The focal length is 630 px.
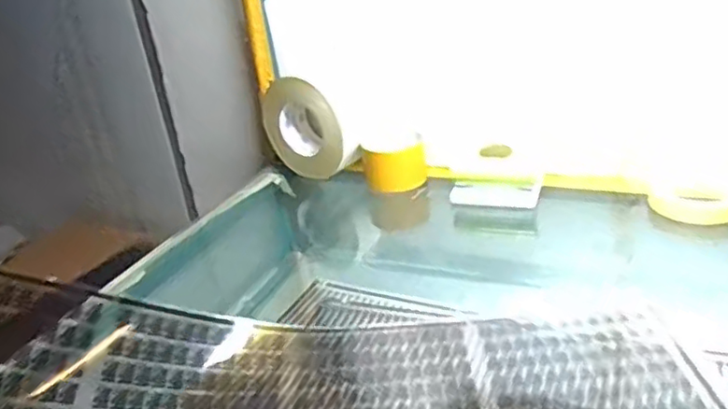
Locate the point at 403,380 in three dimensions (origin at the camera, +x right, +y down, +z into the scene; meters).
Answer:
(0.030, 0.137, 0.492)

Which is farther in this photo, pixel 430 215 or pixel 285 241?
pixel 285 241

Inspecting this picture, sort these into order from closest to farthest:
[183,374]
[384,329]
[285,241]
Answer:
1. [183,374]
2. [384,329]
3. [285,241]

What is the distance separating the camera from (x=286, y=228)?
1.011 meters

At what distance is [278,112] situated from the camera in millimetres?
868

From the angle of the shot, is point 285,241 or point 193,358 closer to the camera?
point 193,358

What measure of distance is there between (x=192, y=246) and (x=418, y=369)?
1.289 ft

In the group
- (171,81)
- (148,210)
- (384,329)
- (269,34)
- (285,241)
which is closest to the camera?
(384,329)

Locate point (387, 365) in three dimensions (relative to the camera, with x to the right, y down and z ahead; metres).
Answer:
(0.019, 0.130, 0.512)

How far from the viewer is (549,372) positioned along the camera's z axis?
1.578ft

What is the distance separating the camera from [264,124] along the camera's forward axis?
2.900ft

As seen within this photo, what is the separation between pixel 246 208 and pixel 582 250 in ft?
1.496

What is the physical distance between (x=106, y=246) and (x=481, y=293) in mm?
871

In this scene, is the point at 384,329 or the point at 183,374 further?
the point at 384,329

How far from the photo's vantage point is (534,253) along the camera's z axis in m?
0.867

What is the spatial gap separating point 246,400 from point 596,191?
0.489 m

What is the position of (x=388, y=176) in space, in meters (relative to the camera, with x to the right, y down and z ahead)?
(0.031, -0.037, 0.822)

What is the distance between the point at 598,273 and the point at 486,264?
0.156 m

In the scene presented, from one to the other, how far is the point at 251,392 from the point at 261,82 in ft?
1.611

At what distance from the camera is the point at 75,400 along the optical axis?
47.3cm

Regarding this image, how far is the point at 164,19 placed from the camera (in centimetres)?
107.0

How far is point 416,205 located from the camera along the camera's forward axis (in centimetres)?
87.5

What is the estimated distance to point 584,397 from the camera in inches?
17.90
